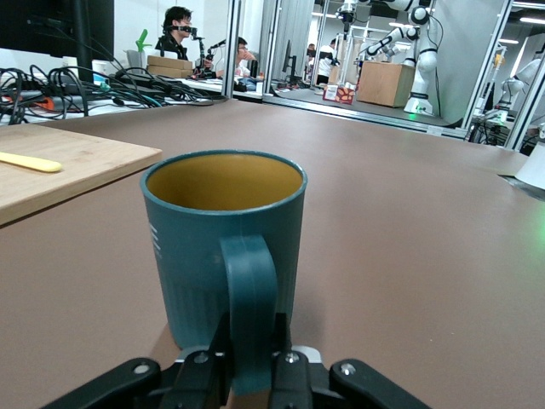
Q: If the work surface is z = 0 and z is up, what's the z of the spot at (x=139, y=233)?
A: It's 0 mm up.
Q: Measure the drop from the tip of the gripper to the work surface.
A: The tips are 27 mm up.
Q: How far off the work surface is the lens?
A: It's 148 mm up.
